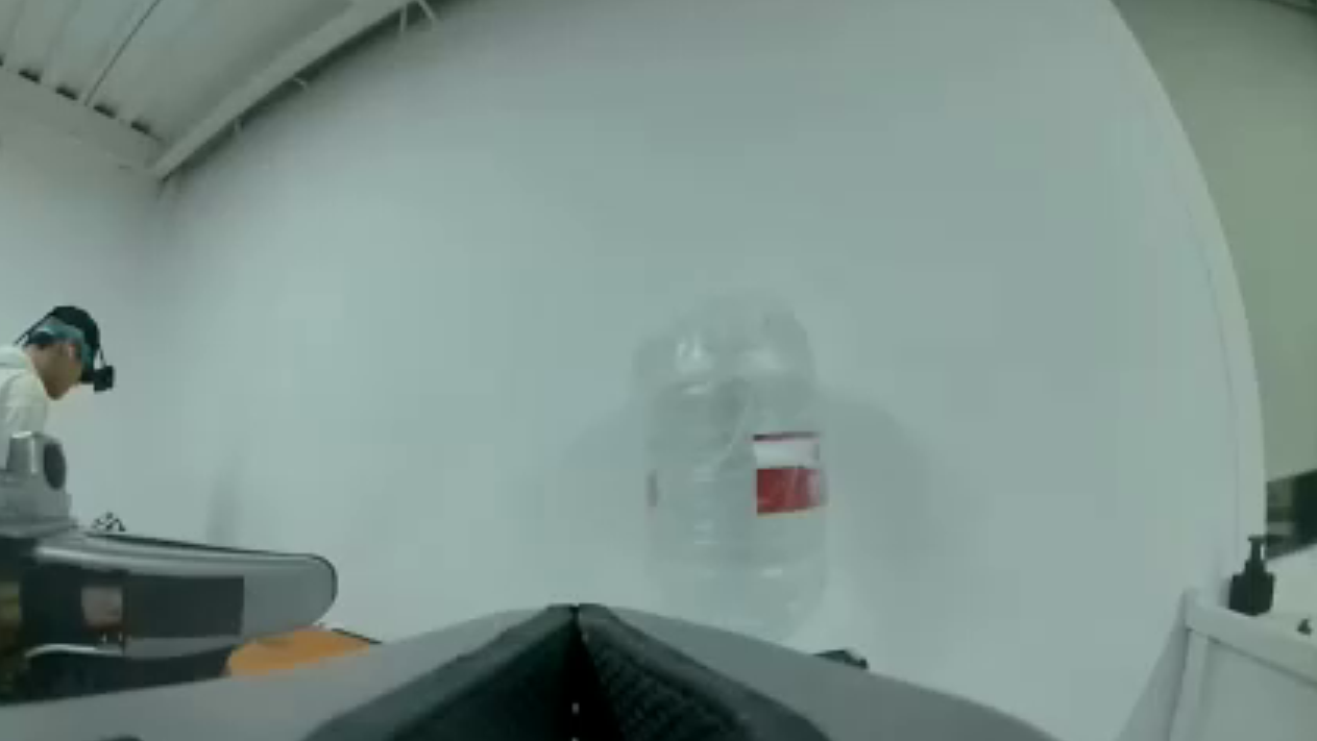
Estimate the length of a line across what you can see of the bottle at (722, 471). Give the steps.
Actual span ~ 23.6 cm
Opposite edges: (647, 476), (822, 465)
Apparent span = sqrt((822 - 647)**2 + (476 - 465)**2) = 175 px
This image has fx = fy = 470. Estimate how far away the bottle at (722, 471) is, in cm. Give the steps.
Distance = focal length * actual span / apparent span = 470 * 23.6 / 175 = 63.4 cm
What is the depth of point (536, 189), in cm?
108.5
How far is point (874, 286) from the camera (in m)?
0.778
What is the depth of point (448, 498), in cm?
101.5
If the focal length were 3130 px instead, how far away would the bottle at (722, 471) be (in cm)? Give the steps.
Distance = focal length * actual span / apparent span = 3130 * 23.6 / 175 = 422.1 cm
